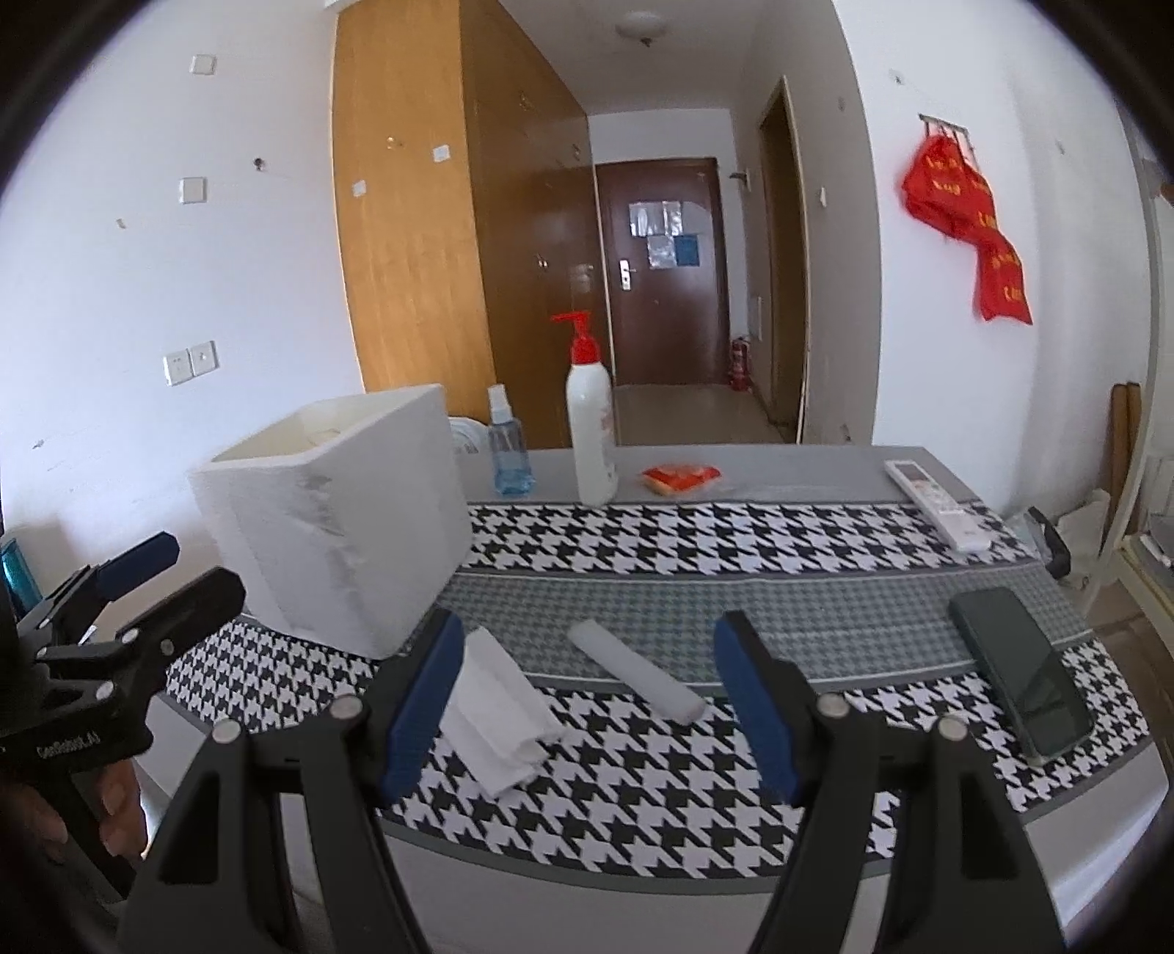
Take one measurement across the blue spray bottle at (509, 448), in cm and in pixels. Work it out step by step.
Physical size ≈ 13.0 cm
Opposite edges: (503, 384), (515, 497)
Size in the image = √((515 - 503)² + (497 - 384)²) = 114 px
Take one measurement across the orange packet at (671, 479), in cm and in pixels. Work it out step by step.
Physical size ≈ 7.8 cm
Opposite edges: (643, 479), (715, 479)
Size in the image = 715 - 643 = 72 px
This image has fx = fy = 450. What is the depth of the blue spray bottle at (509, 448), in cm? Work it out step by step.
Distance = focal length · physical size / size in the image = 450 · 13.0 / 114 = 51.3 cm
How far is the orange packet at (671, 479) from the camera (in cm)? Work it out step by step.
Distance = focal length · physical size / size in the image = 450 · 7.8 / 72 = 48.8 cm
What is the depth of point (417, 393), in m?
0.34
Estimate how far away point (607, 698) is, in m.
0.26
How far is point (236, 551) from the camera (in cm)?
27.9
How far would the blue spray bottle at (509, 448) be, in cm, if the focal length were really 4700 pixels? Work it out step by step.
Distance = focal length · physical size / size in the image = 4700 · 13.0 / 114 = 536.0 cm
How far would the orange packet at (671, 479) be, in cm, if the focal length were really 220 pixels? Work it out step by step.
Distance = focal length · physical size / size in the image = 220 · 7.8 / 72 = 23.8 cm
